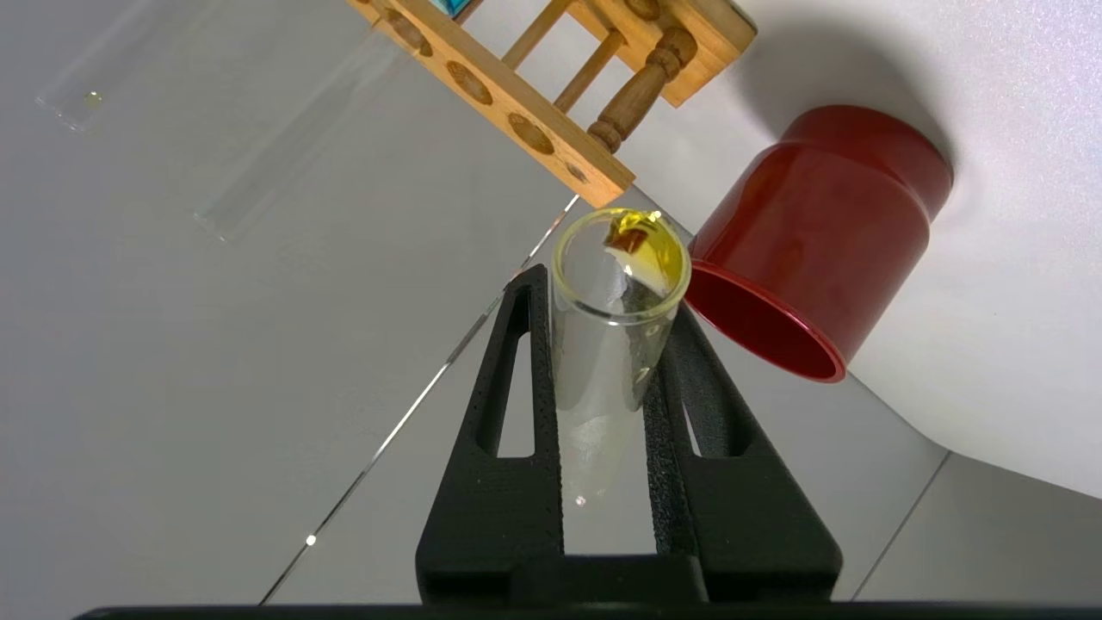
the red cup near (809, 244) how wide
Use a full sentence. -> The width across the red cup near (809, 244) works out to 7.3 cm.
Before I go further, how long is the red cup near (809, 244)? Use a full sentence. -> The real-world length of the red cup near (809, 244) comes to approximately 11.4 cm.
